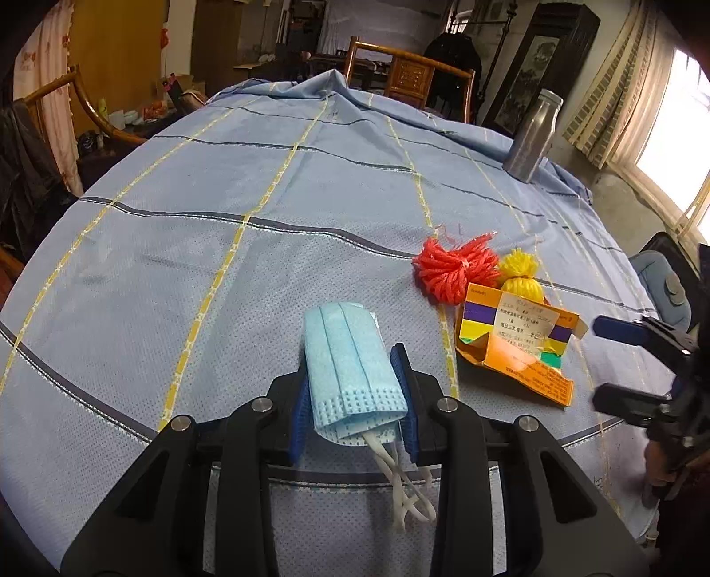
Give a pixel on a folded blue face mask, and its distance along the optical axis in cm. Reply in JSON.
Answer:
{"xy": [351, 355], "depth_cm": 9.4}

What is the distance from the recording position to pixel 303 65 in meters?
2.397

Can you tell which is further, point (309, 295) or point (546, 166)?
point (546, 166)

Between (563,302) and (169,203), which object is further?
(563,302)

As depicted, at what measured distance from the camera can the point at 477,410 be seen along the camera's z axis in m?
0.139

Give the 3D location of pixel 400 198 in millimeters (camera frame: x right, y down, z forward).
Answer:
(46, -89, 271)

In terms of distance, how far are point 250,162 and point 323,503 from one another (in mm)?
304

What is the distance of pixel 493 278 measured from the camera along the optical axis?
0.597 ft

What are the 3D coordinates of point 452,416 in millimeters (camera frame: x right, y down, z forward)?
(29, 39, 70)

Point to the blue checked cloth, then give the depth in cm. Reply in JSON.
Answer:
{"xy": [222, 187], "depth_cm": 22.4}

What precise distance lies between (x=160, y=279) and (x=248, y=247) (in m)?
0.068

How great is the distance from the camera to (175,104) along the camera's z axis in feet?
3.054

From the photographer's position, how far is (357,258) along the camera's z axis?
19.8cm

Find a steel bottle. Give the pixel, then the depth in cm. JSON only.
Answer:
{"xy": [533, 138], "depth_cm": 39.1}

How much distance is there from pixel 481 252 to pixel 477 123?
7.704 ft

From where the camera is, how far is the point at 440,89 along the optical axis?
1.869 meters

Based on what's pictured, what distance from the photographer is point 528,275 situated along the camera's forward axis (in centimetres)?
18.6

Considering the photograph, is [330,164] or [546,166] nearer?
[330,164]

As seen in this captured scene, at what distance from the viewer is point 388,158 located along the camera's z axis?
1.103 feet

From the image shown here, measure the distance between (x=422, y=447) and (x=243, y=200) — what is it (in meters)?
0.225
